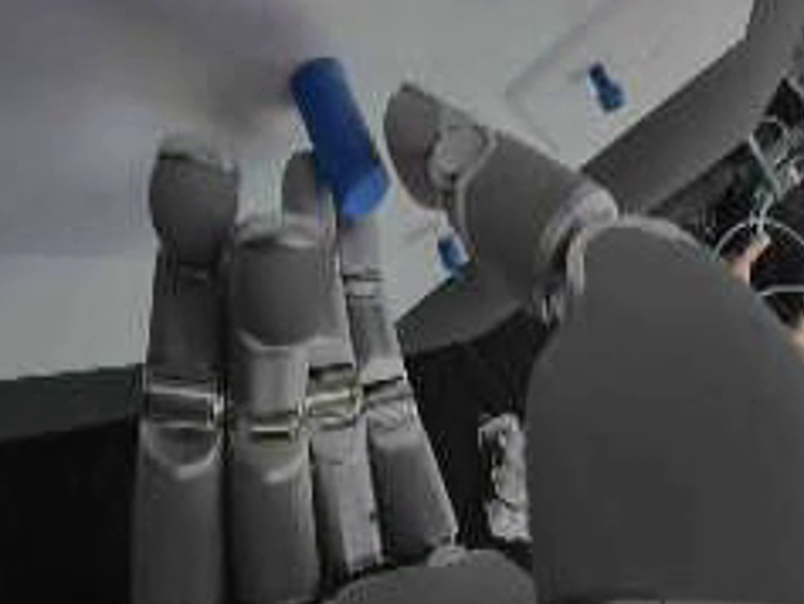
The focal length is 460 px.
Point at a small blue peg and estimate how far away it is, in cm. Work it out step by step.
Position in the image: (340, 137)
Edges: (305, 61), (369, 215)
Apparent size = √((369 - 305)² + (215 - 61)²) = 167 px
Actual size ≈ 4.3 cm
Depth = focal length × actual size / apparent size = 460 × 4.3 / 167 = 11.8 cm
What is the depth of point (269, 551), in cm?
7.8
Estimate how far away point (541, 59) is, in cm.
20.3
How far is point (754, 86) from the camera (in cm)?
44.6
